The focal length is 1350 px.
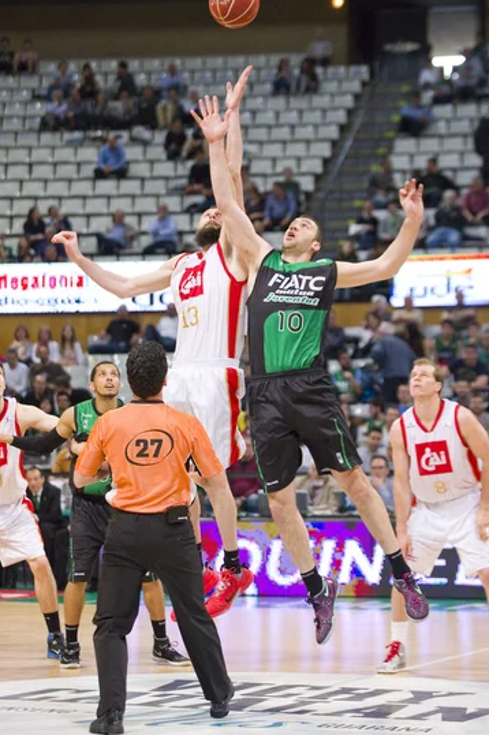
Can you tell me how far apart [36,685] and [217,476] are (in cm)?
206

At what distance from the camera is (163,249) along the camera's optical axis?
19.9 m

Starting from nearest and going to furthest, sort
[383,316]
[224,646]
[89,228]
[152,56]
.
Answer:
[224,646] < [383,316] < [89,228] < [152,56]

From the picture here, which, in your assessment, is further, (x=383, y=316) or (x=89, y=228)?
(x=89, y=228)

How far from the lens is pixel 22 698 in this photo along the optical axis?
721 centimetres

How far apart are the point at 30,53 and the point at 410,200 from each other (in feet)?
65.1

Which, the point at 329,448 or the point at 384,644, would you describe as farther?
the point at 384,644

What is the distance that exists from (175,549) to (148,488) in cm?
31

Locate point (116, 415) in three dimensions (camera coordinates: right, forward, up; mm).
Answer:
(-598, 6304, -227)

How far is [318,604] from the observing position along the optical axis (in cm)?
763

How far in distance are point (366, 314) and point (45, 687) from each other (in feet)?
36.3

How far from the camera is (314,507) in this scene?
46.2 ft

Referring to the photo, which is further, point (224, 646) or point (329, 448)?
point (224, 646)

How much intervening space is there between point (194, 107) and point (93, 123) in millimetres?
1812

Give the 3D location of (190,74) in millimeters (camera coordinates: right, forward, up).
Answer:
(-991, 24683, 5381)

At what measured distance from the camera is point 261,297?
7.56m

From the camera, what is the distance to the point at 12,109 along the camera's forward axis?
2468 cm

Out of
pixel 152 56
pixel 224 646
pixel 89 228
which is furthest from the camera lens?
pixel 152 56

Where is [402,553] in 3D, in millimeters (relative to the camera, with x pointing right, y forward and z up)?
(968, 8264, -1144)

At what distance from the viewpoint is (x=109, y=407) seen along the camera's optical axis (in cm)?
918

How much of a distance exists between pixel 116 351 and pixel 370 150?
22.1 feet

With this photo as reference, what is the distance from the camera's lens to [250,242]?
299 inches

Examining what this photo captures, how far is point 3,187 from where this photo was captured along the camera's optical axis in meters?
22.9
